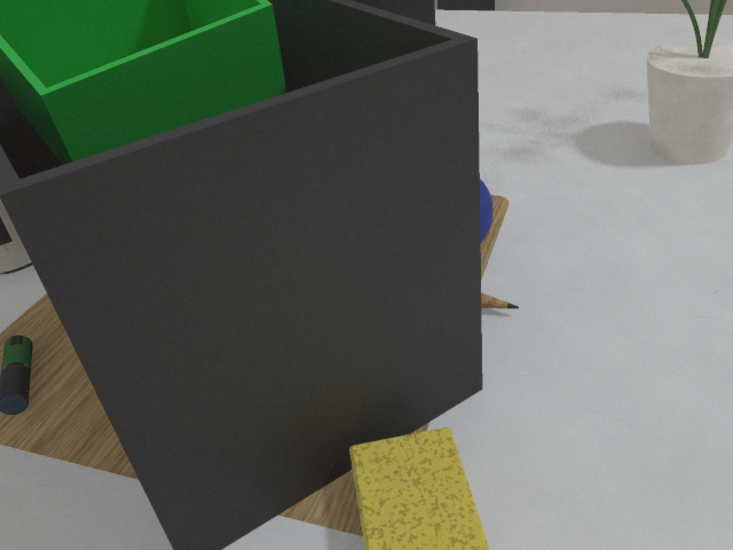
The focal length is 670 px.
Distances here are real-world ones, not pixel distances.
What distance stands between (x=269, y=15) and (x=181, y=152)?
0.510 feet

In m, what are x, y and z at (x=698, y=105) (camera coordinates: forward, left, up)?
(0.583, -0.291, 0.148)

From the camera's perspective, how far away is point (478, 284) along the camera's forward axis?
375 mm

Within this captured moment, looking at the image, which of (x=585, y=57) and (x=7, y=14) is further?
(x=585, y=57)

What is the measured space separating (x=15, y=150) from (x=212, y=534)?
314 millimetres

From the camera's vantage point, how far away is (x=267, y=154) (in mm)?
265

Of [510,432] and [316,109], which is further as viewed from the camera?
[510,432]

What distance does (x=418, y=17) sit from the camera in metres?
0.483

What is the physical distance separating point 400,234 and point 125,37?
248 mm

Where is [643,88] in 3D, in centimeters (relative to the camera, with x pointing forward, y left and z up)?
(77.9, -32.4, 21.8)

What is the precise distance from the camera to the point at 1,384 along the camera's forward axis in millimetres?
456

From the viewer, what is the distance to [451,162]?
1.056ft

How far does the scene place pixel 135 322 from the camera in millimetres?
267

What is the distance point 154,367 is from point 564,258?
35.1 centimetres

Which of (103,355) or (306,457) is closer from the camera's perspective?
(103,355)

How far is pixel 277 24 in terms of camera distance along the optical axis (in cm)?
44.6

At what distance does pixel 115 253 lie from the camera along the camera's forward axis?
0.249m
